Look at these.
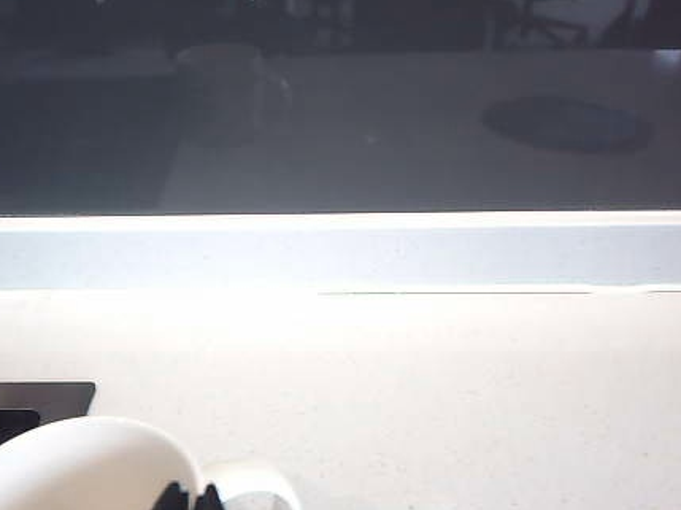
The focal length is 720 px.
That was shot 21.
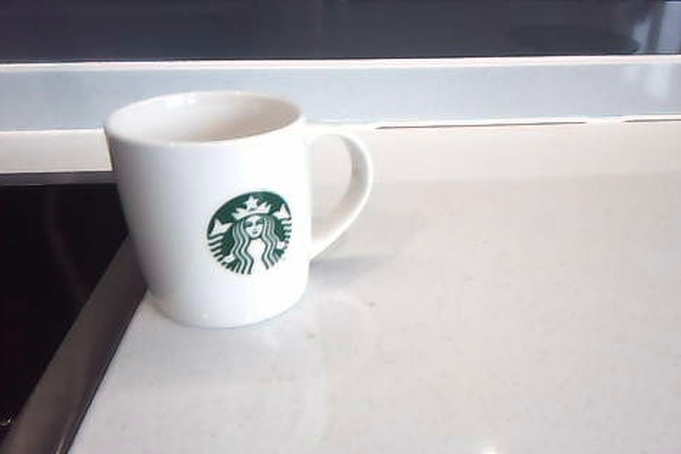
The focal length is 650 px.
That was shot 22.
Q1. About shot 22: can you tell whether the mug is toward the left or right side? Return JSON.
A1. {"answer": "left"}

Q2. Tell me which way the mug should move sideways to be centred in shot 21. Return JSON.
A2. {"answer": "right"}

